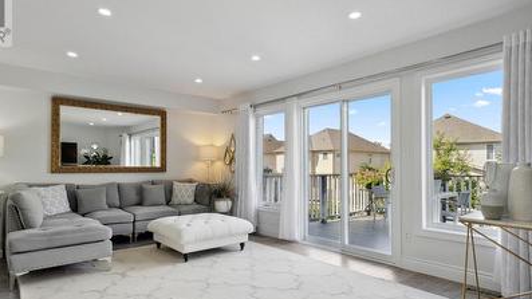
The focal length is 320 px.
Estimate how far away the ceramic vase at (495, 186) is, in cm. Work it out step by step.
Edges: (500, 161), (492, 218)
Actual size ≈ 40.4 cm
Apparent size = √((500 - 492)² + (218 - 161)²) = 58 px
Distance = focal length · actual size / apparent size = 320 · 40.4 / 58 = 222.9 cm
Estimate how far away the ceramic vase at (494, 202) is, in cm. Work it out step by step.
Edges: (492, 189), (492, 220)
Actual size ≈ 20.7 cm
Apparent size = 220 - 189 = 31 px
Distance = focal length · actual size / apparent size = 320 · 20.7 / 31 = 213.7 cm
